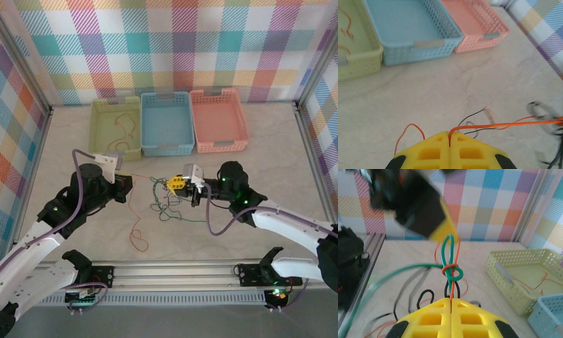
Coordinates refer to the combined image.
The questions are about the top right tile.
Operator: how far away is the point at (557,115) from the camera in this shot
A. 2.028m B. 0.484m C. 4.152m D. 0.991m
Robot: B
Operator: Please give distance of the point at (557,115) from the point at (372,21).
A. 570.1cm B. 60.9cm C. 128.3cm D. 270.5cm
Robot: B
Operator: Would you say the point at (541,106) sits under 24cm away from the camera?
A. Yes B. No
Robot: B
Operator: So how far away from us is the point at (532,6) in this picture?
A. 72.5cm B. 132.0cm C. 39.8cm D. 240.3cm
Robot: A
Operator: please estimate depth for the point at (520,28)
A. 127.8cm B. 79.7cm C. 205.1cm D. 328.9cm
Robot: B
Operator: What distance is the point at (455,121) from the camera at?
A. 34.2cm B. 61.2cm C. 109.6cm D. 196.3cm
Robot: A
